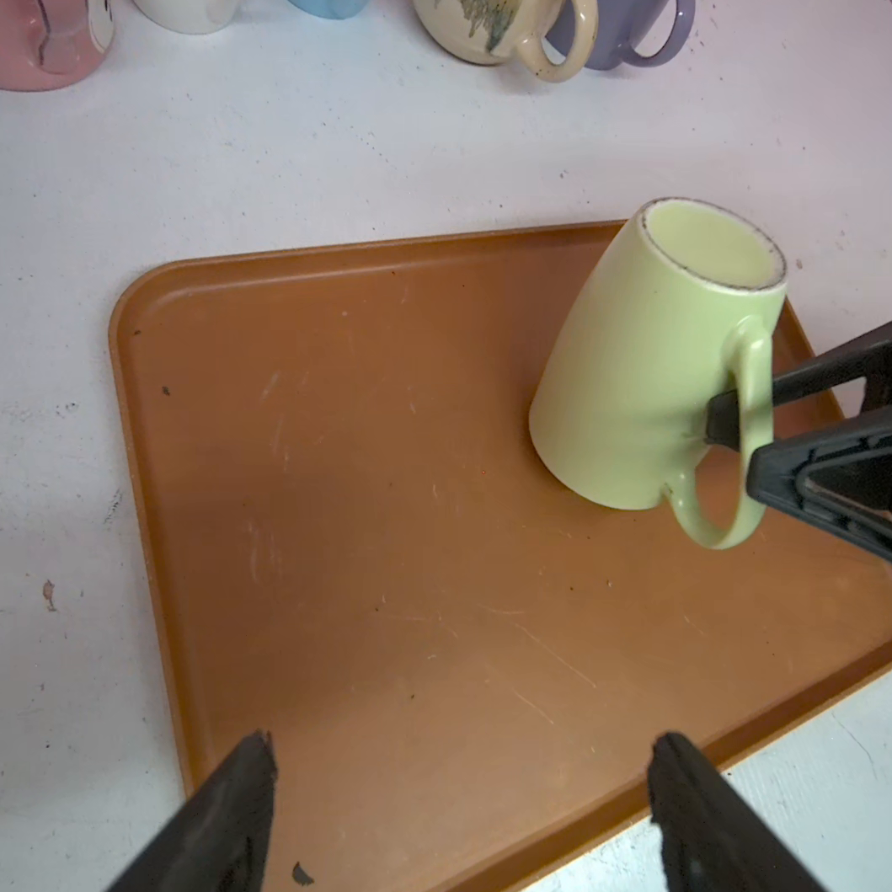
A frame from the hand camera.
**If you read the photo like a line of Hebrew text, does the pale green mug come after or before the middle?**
before

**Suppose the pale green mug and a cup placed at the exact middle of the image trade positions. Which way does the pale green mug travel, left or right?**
left

